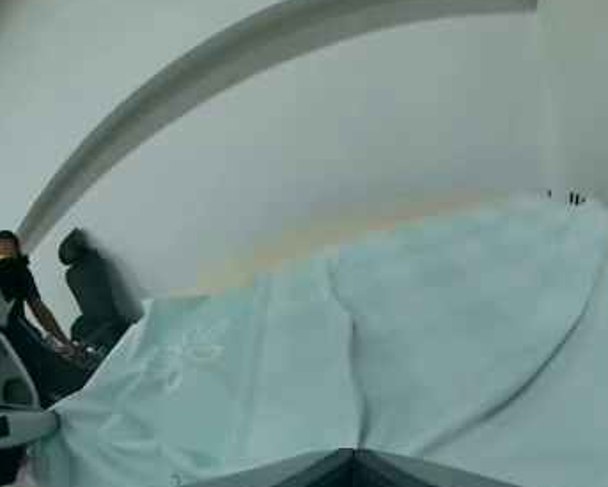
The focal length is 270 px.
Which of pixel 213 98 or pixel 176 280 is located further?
pixel 176 280

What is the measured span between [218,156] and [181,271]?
65.9 cm

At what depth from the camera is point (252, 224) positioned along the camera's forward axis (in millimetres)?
1282

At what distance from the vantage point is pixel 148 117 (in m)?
1.212

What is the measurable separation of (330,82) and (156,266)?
4.166 feet

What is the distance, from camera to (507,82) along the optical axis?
0.812m

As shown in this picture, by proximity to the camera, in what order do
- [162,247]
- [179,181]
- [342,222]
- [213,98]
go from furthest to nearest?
[162,247], [179,181], [213,98], [342,222]

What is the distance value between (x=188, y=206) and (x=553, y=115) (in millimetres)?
1624

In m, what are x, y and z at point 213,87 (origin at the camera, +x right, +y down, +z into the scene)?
(-0.383, -0.647, 1.105)

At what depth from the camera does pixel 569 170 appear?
0.814 m

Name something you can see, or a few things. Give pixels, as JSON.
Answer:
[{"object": "tablecloth", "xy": [493, 339]}]

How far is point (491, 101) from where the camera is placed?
2.805 feet

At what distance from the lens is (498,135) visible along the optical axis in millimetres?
886

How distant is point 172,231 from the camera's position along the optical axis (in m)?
1.398

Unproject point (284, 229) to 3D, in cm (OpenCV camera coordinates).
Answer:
(-8.8, -6.4, 125.3)

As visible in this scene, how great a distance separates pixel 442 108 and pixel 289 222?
77.1cm

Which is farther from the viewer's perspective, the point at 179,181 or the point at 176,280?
the point at 176,280

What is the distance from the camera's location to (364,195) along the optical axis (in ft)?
3.655
